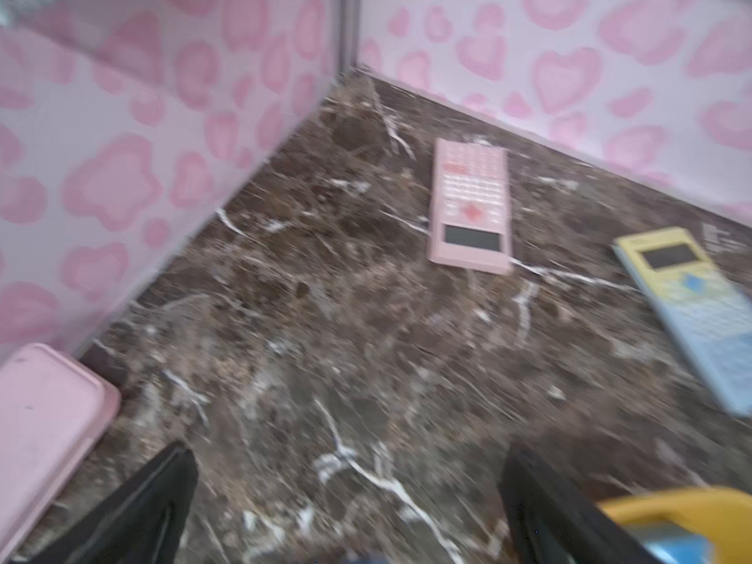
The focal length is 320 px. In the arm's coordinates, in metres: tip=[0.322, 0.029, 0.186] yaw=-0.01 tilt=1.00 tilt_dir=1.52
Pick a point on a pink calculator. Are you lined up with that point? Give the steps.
Pink calculator: at (469, 209)
Going straight down, the gripper lands at: (335, 468)
Offset right in the image ~ 0.143 m
Offset up in the image ~ 0.230 m
Image right, in the arm's axes = (cos(yaw), sin(yaw)) = (cos(-0.01), sin(-0.01)) = (1.000, -0.010)
Image up, in the arm's axes = (-sin(yaw), cos(yaw)) = (0.010, 1.000)
Move = offset right * image right + offset up * image up = 0.143 * (1.000, -0.010) + 0.230 * (0.010, 1.000) = (0.145, 0.229) m
New position = tip + move = (0.322, 0.029) + (0.145, 0.229) = (0.467, 0.258) m
Length of the move = sqrt(0.145**2 + 0.229**2) = 0.271 m
Lined up (within 0.02 m)? 0.271 >= 0.02, so no
